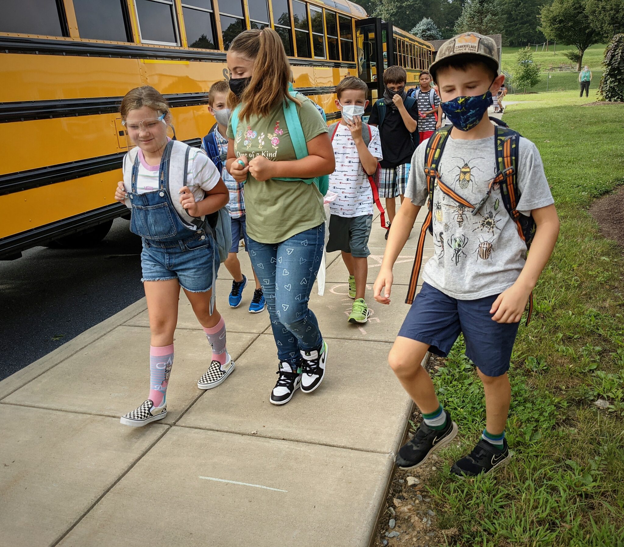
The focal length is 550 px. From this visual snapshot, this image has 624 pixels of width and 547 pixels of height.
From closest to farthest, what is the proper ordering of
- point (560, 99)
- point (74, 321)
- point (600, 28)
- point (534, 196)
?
point (534, 196), point (74, 321), point (560, 99), point (600, 28)

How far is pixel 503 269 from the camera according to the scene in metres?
1.93

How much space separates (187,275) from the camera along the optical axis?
110 inches

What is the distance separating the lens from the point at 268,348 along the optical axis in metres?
3.69

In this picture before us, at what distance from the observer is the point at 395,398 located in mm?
2943

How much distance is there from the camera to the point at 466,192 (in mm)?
1950

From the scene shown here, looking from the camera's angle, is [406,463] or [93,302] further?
[93,302]

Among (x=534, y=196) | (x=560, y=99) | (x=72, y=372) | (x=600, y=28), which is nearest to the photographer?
(x=534, y=196)

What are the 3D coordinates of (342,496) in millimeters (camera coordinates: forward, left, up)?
(2242, -123, -917)

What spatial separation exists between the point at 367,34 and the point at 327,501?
12.4 meters

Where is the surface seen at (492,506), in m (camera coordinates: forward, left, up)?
(2.13, -0.71, -0.91)

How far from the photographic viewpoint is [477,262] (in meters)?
1.96

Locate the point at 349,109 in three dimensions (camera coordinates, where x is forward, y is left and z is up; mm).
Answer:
(3811, -259, 1150)

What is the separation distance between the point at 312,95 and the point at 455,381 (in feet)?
24.5

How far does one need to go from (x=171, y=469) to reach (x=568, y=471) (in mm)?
1738

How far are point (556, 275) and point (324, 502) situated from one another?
10.4ft

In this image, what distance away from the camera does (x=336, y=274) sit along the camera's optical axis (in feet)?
16.8

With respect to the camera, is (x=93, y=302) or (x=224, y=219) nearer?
(x=224, y=219)

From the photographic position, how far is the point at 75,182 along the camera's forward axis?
4648 millimetres

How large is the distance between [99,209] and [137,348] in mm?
1736

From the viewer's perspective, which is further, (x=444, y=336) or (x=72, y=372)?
(x=72, y=372)

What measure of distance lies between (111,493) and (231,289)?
272 cm

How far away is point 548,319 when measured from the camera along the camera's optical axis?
12.3 feet
